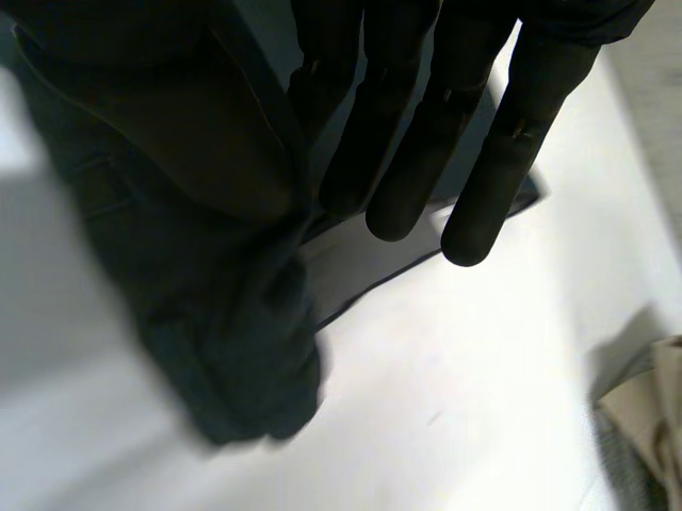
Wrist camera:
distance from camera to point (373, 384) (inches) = 9.0
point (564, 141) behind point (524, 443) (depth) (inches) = 6.6
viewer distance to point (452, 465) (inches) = 9.8
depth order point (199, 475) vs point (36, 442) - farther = point (199, 475)
